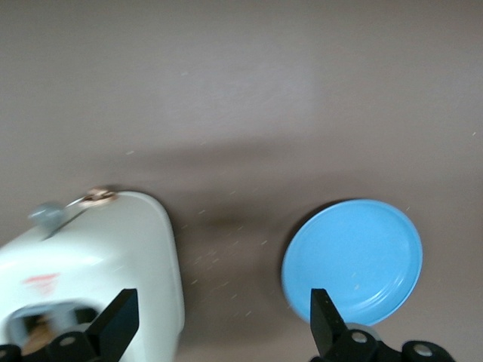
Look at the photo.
Looking at the image, does the blue plate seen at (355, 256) sit to the right of the end effector? Return a boolean.
Answer:
true
What distance is the toaster from the robot's fingertips?
Answer:
Around 13.0 centimetres, I'd say.
how far forward along the tool axis is the blue plate relative to the finger tips
Answer:
Approx. 25.6 centimetres.
